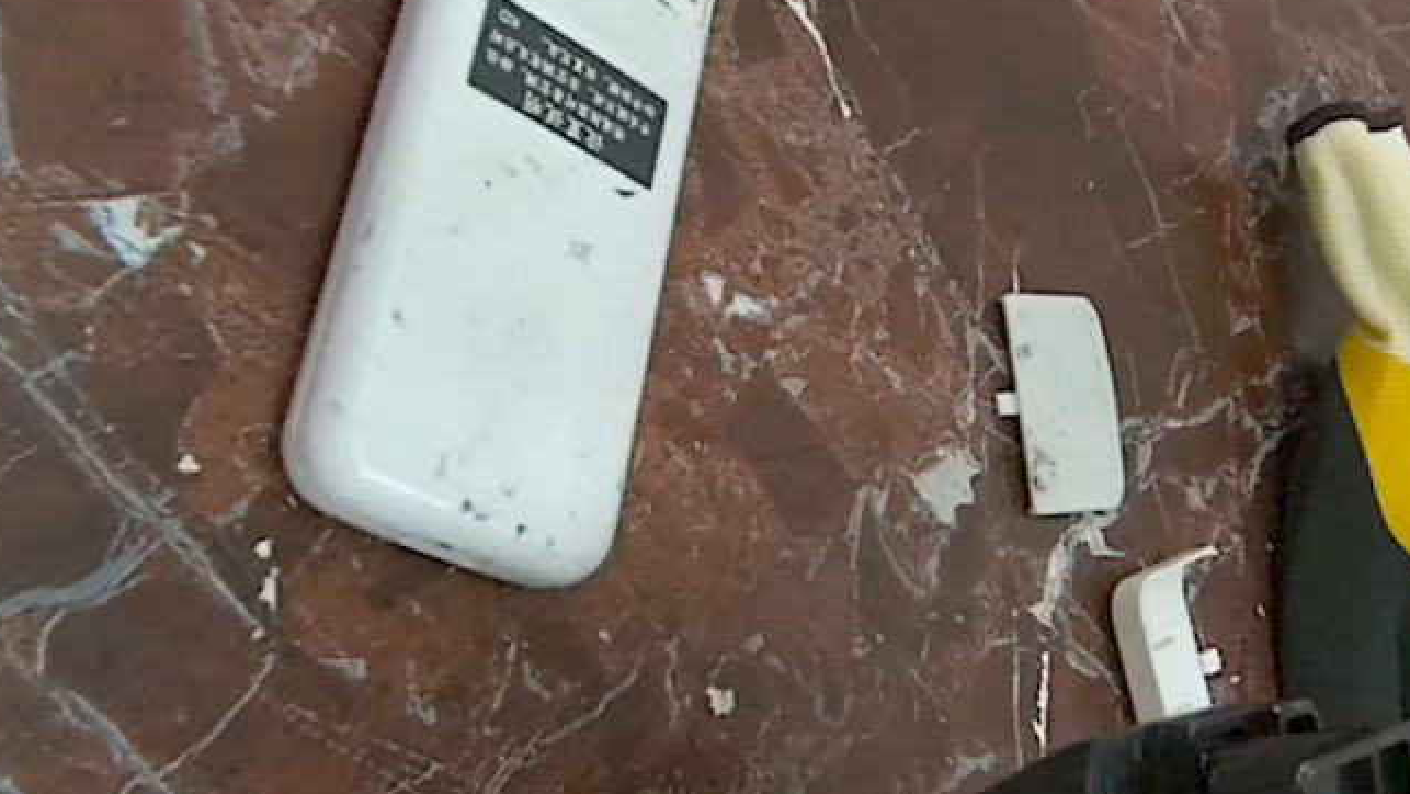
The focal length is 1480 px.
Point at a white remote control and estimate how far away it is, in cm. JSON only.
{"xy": [509, 218], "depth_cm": 23.5}
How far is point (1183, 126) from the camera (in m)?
0.42
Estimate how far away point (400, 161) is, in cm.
22.6
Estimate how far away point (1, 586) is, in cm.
19.1
